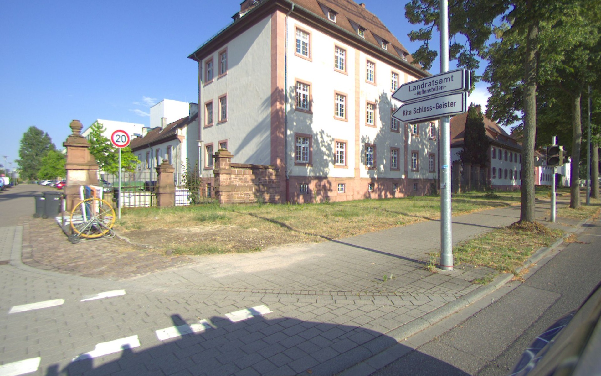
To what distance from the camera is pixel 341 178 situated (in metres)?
22.2

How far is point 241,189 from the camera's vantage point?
16421mm

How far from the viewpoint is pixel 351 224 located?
10357mm

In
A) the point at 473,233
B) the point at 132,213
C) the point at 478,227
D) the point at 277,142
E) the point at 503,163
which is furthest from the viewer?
the point at 503,163

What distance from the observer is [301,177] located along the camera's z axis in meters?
19.6

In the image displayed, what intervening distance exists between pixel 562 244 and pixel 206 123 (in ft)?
76.3

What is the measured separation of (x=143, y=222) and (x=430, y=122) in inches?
1174

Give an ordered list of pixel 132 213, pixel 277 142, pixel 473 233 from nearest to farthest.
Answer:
pixel 473 233, pixel 132 213, pixel 277 142

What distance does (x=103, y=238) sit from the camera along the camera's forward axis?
8206 millimetres

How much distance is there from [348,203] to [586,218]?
10.7m

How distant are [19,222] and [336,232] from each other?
11.7 meters

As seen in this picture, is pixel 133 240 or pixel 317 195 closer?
pixel 133 240

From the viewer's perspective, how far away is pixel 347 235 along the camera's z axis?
866 centimetres

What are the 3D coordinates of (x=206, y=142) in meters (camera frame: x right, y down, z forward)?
(-7.28, -3.31, 25.17)

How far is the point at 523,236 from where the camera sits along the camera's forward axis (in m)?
8.46

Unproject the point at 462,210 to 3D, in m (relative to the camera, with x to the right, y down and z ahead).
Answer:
(8.04, 1.19, 15.08)

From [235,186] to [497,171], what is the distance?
46.1m

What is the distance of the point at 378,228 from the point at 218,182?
8946 mm

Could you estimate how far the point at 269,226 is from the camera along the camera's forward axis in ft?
32.0

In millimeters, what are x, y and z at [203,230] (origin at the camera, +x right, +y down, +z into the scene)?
(-2728, 1314, 9167)

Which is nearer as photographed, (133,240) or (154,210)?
(133,240)

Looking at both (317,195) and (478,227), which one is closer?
(478,227)

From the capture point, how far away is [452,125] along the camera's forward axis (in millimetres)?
52256
